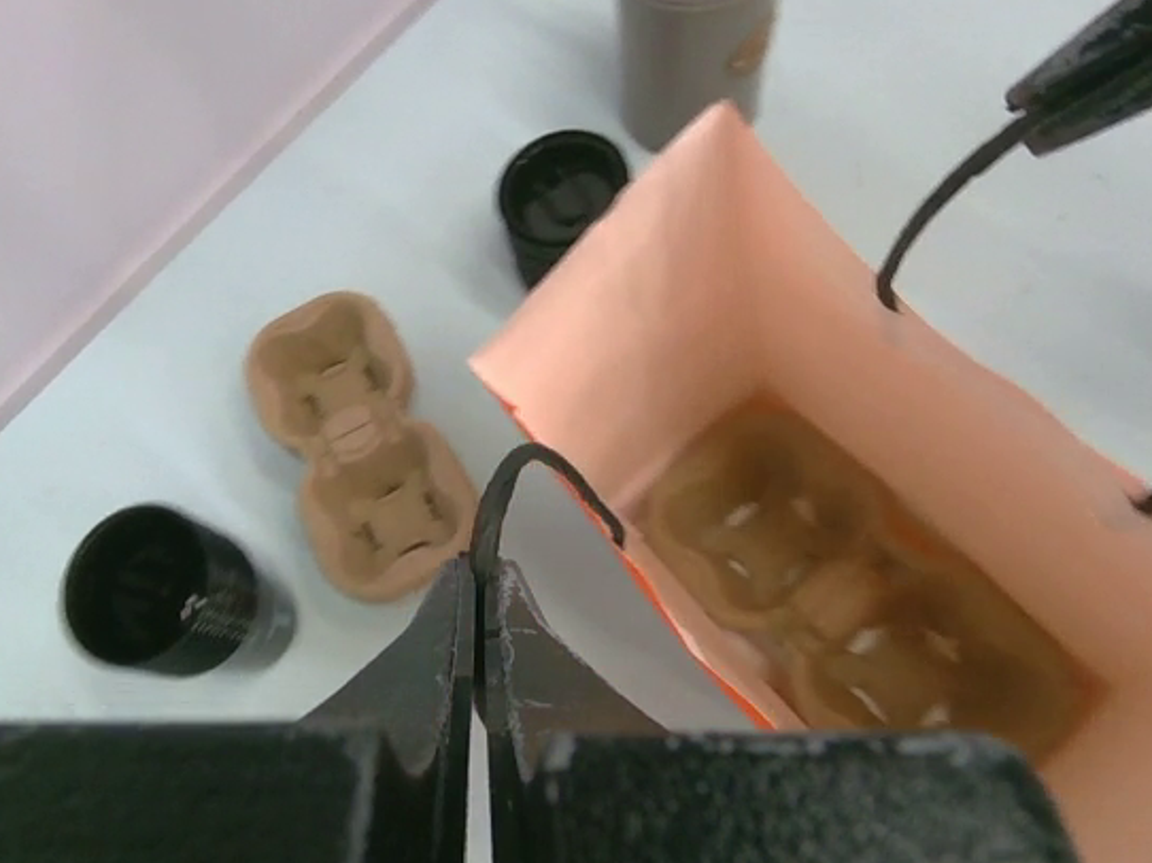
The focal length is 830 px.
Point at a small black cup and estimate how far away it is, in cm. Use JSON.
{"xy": [164, 598], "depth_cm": 51.0}
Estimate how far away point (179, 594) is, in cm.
51.8
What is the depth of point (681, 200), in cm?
27.3
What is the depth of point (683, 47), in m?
0.538
